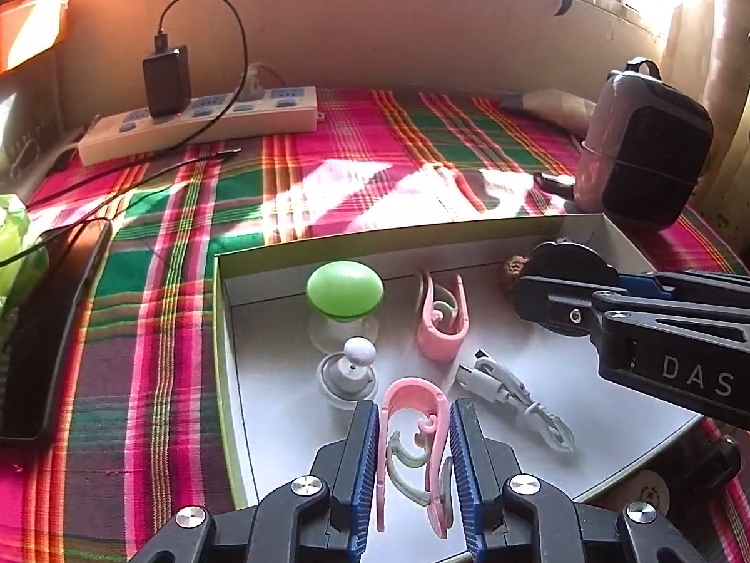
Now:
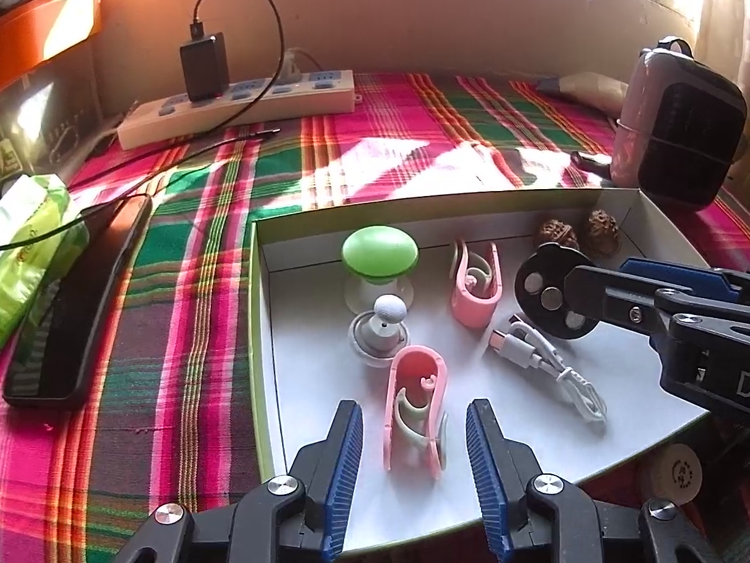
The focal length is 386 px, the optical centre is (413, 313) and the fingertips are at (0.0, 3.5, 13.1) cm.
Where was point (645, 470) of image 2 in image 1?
[614, 500]
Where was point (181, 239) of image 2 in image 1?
[141, 267]
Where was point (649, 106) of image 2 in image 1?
[616, 128]
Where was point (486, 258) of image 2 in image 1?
[452, 290]
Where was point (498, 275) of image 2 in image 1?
[464, 308]
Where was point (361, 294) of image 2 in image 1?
[326, 332]
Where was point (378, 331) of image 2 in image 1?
[346, 373]
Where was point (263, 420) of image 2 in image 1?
[235, 462]
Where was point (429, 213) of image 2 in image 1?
[394, 244]
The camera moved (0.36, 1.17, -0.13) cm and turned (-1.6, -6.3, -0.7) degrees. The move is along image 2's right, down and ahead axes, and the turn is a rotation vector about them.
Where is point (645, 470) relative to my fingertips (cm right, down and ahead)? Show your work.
In image 1: (614, 500)
Lens distortion: too large to triangulate
Estimated depth ≈ 13.0 cm
Right of the camera ≈ 9.7 cm
Down from the camera ≈ 6.5 cm
Offset = (right, down, depth) - fingertips = (9.7, 6.5, 13.0) - (0.0, 3.5, 13.1) = (9.7, 3.0, -0.1) cm
Would the fingertips close on that exact spot? no
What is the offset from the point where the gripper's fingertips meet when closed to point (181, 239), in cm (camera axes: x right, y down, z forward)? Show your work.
In image 1: (141, 267)
Lens distortion: too large to triangulate
Estimated depth ≈ 20.7 cm
Right of the camera ≈ -14.5 cm
Down from the camera ≈ -4.6 cm
Offset = (right, down, depth) - fingertips = (-14.5, -4.6, 20.7) - (0.0, 3.5, 13.1) = (-14.5, -8.1, 7.6) cm
Would the fingertips close on that exact spot? no
